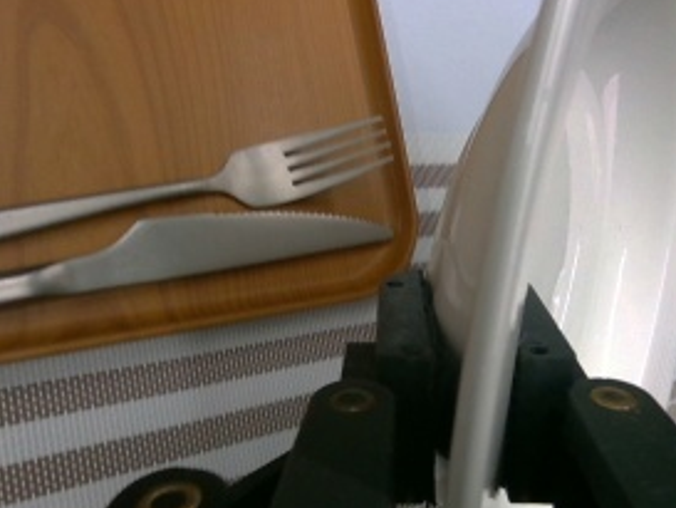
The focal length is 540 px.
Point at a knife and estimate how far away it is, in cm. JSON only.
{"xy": [172, 249], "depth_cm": 18.3}
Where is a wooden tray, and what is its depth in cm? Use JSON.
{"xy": [78, 90], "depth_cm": 17.8}
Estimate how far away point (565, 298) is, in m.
0.165
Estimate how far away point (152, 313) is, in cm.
17.9
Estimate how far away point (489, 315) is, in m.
0.072
